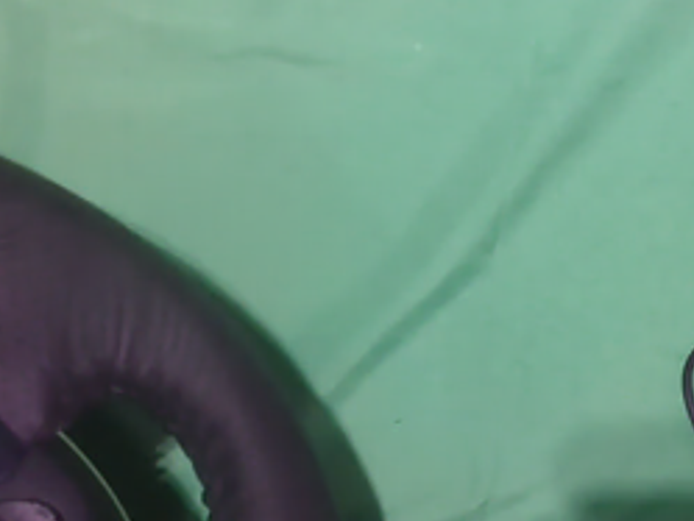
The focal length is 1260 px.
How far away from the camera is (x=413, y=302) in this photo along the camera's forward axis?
1.396ft

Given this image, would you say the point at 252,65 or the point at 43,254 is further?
the point at 252,65

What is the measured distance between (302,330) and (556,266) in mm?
88

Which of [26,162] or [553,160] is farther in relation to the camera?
[26,162]

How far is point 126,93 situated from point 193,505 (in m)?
0.140

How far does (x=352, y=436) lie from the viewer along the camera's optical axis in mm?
430

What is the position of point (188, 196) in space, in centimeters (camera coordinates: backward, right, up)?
(-43.9, -5.2, 2.1)

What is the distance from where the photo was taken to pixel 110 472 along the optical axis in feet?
1.458

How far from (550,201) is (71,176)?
161 millimetres

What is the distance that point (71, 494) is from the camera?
33.4cm

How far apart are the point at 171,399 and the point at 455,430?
0.112 metres

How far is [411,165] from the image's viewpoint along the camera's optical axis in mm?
424

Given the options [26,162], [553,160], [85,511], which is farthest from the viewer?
[26,162]

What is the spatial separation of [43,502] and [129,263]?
67 mm

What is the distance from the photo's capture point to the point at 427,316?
42.5cm

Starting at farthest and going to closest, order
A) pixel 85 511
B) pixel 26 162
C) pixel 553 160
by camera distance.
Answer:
pixel 26 162
pixel 553 160
pixel 85 511

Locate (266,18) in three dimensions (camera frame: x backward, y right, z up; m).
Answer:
(-0.431, -0.026, 0.081)

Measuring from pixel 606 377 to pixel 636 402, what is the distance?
0.044 feet

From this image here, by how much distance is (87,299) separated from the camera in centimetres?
34.9

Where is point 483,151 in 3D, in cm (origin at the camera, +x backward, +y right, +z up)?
(-42.0, 4.5, 3.6)

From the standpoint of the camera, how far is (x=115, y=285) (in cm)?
35.2

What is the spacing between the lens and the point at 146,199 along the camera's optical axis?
0.441 m

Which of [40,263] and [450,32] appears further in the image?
[450,32]
